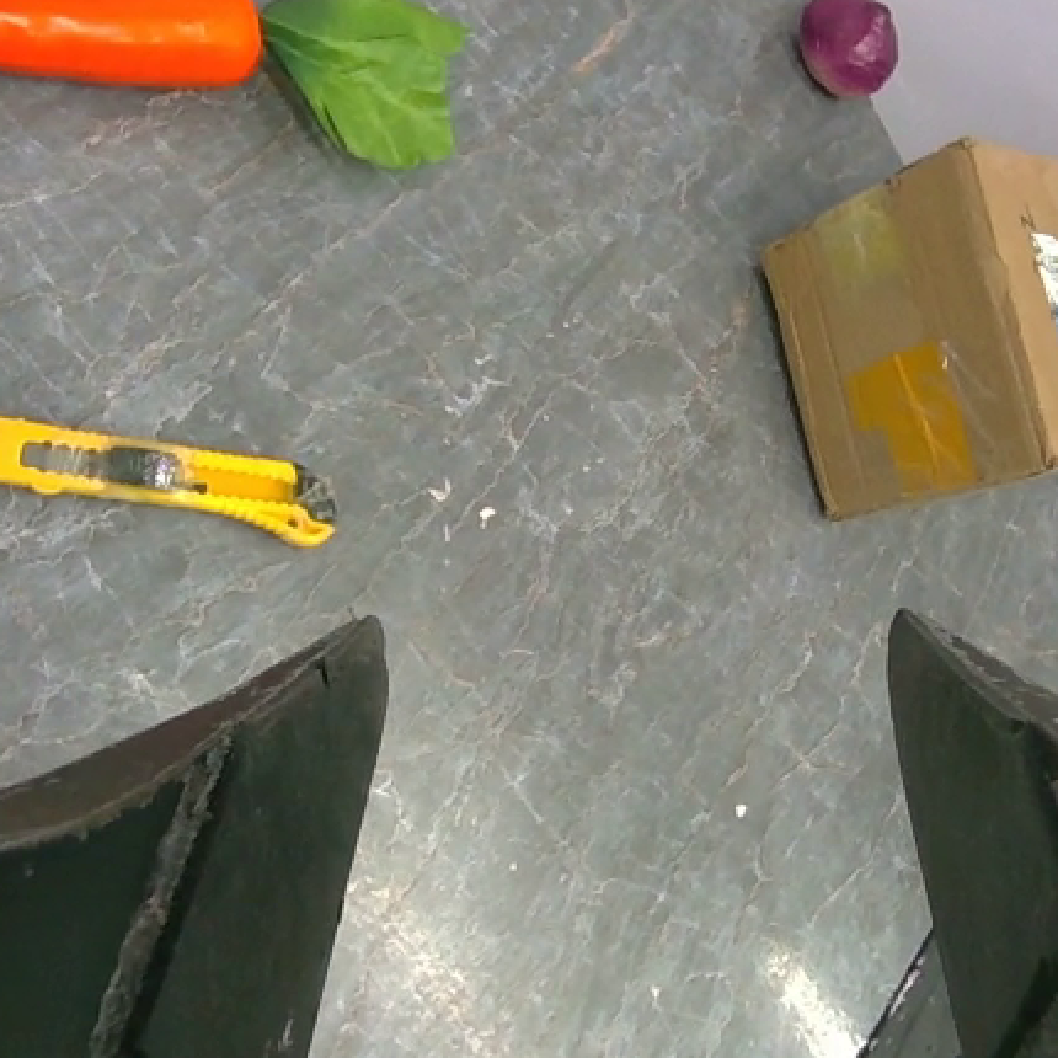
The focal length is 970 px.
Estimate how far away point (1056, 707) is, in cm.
10.4
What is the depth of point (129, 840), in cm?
7.5
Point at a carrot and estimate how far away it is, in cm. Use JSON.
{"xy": [87, 23], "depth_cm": 35.2}
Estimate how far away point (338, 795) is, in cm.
12.5
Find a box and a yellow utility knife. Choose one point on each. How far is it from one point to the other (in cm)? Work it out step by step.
Box: pixel (980, 323), depth ≈ 49.6 cm
Yellow utility knife: pixel (274, 495), depth ≈ 37.9 cm
Offset across the image ≈ 33.1 cm
Depth offset = 49.6 − 37.9 = 11.7 cm
Total distance = √(offset across the image² + depth offset²) = √(33.1² + 11.7²) = 35.1 cm
